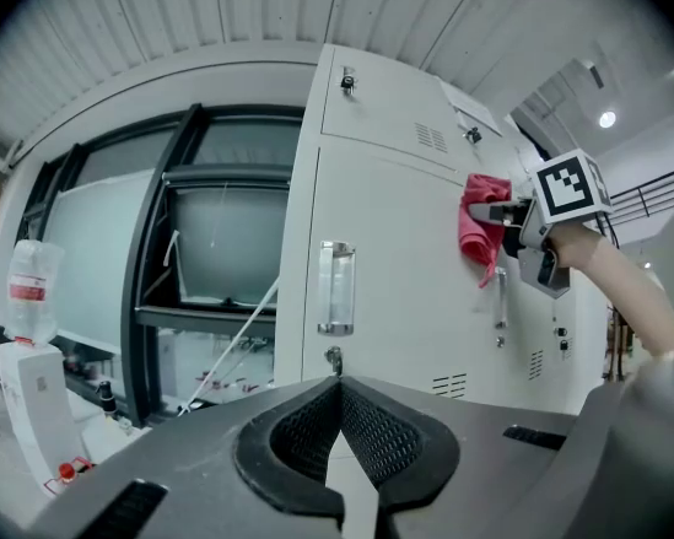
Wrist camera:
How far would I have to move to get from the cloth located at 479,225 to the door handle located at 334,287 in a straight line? 0.239 m.
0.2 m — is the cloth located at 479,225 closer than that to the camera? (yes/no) No.
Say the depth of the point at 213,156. 1.126 m.
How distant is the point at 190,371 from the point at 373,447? 1.793 m.
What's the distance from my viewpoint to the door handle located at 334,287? 0.208 m.
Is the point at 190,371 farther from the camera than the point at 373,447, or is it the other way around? The point at 190,371.
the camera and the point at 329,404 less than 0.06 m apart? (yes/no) No.
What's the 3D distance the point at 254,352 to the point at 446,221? 1.502 m.
